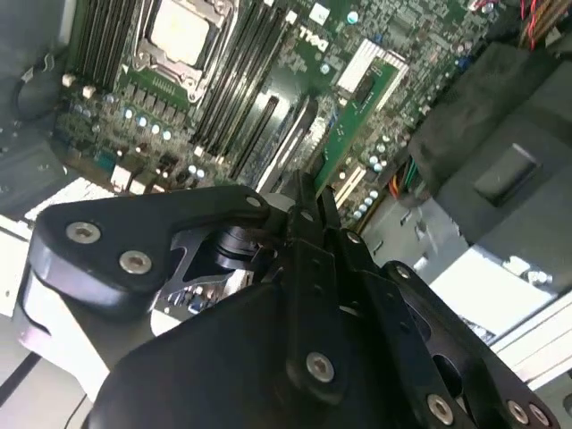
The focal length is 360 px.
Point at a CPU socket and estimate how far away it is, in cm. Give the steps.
Position in the image: (185, 35)
Endpoints: (139, 20), (223, 55)
Size in the image = √((223 - 139)² + (55 - 20)²) = 91 px
Actual size ≈ 7.6 cm
Distance from the camera = focal length · actual size / size in the image = 360 · 7.6 / 91 = 30.1 cm
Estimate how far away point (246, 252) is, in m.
0.116
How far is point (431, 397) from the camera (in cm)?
6.9
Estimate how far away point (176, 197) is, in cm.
10.0
